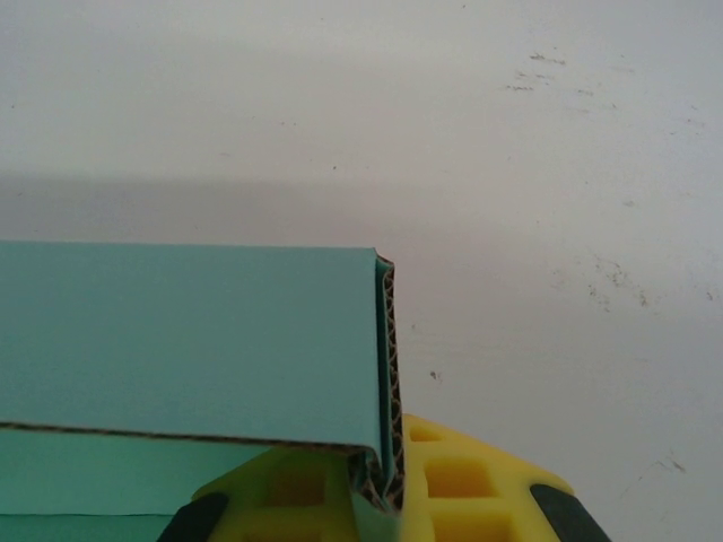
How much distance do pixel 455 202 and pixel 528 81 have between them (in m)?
0.096

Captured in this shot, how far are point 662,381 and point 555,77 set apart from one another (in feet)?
0.555

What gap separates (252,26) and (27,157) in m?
0.125

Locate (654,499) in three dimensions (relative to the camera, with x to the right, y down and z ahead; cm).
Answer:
(10.9, 8.6, 16.4)

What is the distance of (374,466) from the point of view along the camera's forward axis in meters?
0.065

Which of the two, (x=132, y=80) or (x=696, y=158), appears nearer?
(x=132, y=80)

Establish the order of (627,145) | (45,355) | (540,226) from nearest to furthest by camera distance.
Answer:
1. (45,355)
2. (540,226)
3. (627,145)

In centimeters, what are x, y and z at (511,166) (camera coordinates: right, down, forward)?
(7.3, -5.1, 21.8)

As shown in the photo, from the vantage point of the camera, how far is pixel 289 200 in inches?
7.60

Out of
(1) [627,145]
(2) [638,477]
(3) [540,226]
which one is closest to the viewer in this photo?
(2) [638,477]

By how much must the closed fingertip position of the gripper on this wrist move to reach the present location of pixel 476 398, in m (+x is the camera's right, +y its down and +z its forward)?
(0.042, 0.014, 0.076)

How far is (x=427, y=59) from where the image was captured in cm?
23.9

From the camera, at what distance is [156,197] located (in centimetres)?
18.5

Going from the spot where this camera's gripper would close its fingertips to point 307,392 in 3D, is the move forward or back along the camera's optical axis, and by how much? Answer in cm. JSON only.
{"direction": "back", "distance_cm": 2.6}

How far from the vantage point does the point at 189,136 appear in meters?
0.199

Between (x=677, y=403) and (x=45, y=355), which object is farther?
(x=677, y=403)

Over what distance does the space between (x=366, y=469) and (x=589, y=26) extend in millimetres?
305

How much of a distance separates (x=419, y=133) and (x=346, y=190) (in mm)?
51

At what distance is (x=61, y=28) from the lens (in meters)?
0.213

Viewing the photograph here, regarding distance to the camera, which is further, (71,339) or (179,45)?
(179,45)

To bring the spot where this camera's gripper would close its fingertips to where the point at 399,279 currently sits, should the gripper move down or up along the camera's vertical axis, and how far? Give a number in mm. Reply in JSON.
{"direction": "up", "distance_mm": 32}

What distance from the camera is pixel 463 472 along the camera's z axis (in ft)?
0.234

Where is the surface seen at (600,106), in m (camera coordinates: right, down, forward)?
(0.131, -0.091, 0.243)

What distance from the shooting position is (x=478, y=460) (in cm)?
7.1

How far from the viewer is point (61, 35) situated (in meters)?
0.211

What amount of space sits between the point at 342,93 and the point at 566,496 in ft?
0.672

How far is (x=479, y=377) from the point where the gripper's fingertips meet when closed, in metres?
0.091
